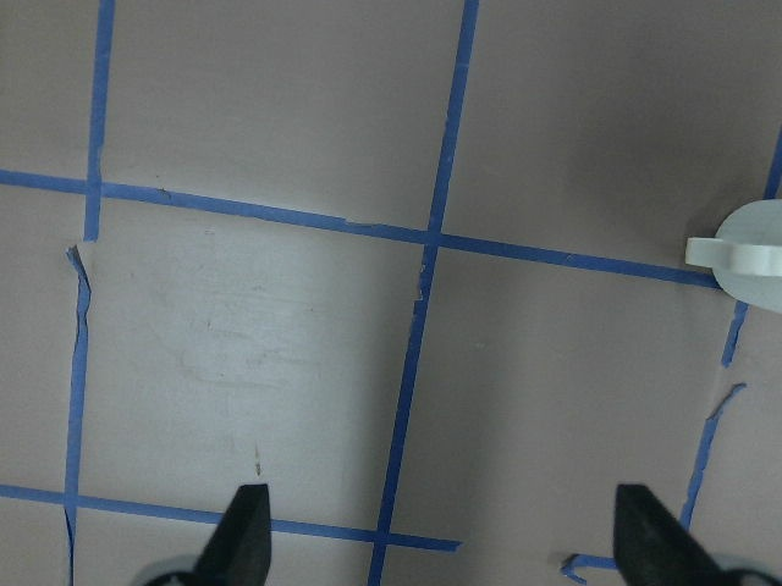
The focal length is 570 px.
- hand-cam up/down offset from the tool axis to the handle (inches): up: 2.4
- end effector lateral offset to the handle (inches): right: 7.7
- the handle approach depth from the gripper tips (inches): 8.6
